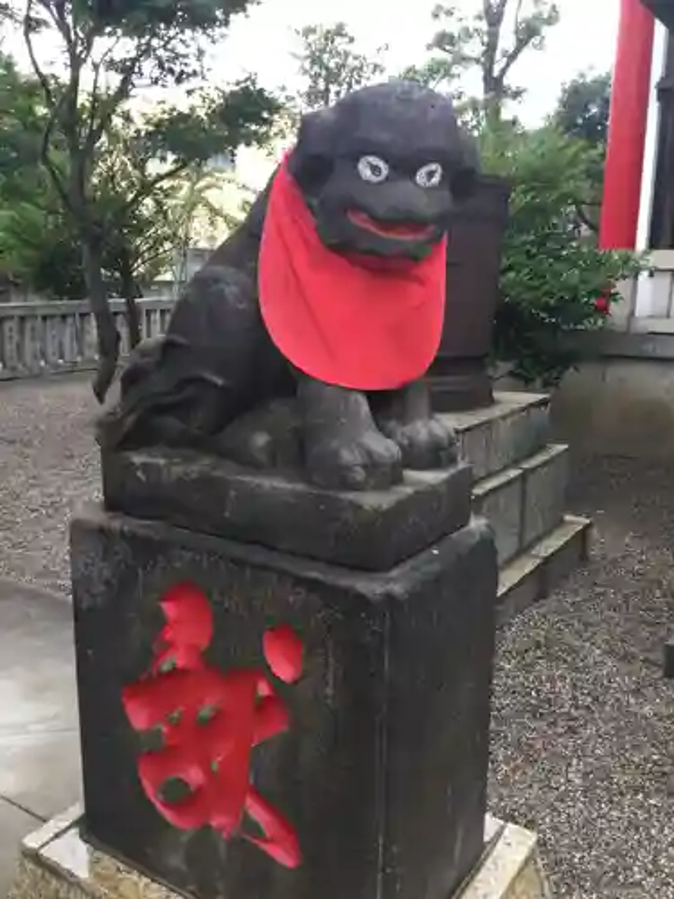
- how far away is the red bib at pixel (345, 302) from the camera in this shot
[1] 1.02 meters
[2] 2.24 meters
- 2
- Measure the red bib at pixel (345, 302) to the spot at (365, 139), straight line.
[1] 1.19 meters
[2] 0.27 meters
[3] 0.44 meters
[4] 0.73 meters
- 2
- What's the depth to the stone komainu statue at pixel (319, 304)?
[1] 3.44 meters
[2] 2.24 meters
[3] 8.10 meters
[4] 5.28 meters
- 2
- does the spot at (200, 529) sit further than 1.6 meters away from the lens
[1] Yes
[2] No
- 1
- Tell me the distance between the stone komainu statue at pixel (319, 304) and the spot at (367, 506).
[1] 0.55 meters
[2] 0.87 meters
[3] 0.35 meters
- 3
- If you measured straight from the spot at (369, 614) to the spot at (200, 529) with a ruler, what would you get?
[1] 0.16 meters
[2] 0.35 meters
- 2
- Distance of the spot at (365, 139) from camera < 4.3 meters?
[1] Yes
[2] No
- 1
